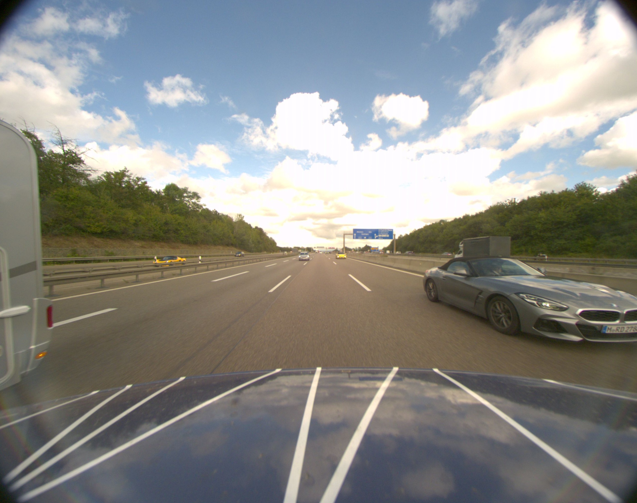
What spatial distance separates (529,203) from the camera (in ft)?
220

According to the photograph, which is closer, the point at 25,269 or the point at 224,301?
the point at 25,269

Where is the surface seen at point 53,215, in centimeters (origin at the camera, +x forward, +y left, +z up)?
(239, 279, 37)

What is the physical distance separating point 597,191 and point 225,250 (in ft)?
317

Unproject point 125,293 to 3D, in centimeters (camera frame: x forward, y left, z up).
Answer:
(988, 844, -184)

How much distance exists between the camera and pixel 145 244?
3791 cm

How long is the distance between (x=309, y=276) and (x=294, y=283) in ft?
10.5

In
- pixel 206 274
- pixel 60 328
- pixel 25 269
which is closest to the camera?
pixel 25 269

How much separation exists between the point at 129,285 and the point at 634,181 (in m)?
84.8

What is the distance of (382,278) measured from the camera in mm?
14035

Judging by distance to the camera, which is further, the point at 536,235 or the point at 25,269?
the point at 536,235

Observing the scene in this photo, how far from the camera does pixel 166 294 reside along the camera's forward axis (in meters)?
9.23

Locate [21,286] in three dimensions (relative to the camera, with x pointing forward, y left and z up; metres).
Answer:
(2.10, 2.75, -0.33)

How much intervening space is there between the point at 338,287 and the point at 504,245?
23.0 m

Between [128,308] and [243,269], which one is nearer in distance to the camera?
[128,308]

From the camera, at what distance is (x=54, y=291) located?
2.38 m

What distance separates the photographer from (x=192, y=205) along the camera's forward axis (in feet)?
197

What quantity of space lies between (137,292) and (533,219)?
7892 cm

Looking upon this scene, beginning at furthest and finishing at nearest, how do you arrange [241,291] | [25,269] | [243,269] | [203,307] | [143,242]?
1. [143,242]
2. [243,269]
3. [241,291]
4. [203,307]
5. [25,269]

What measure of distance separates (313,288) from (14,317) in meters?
9.20

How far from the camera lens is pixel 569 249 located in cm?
4491

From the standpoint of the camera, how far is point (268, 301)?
300 inches

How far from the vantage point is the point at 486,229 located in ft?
226
